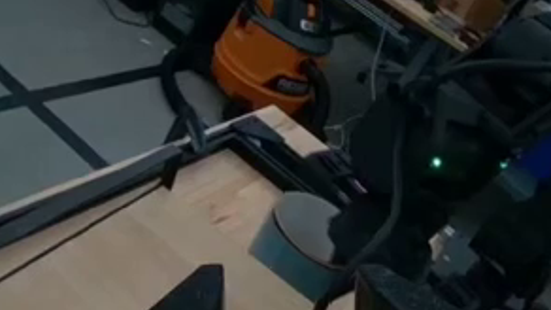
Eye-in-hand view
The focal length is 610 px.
From the camera's viewpoint, the farther of the spot at pixel (297,106) and the spot at pixel (219,303) is the spot at pixel (297,106).
The z-distance from the camera to the spot at pixel (27,108) is 215.1 centimetres.
The direct distance between the spot at pixel (531,55) and the spot at pixel (119,174) works out to 40.4 centimetres.
Of the spot at pixel (531,55) and the spot at pixel (78,259), the one with the larger depth is the spot at pixel (531,55).
From the look of it, the spot at pixel (285,17) is 266.9 centimetres from the camera.
The spot at pixel (119,174) appears at a camera distance of 63.2 centimetres.
